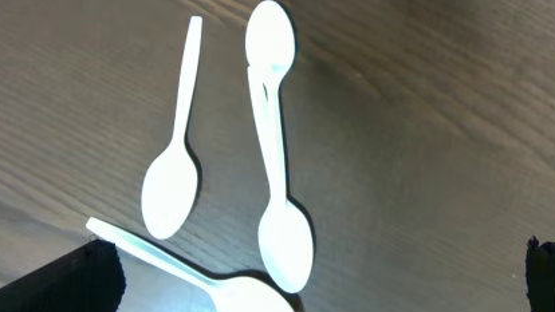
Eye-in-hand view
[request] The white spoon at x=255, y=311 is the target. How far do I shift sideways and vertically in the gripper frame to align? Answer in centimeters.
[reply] 4.5cm to the left; 19.0cm down.
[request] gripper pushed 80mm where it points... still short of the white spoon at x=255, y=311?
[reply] Yes.
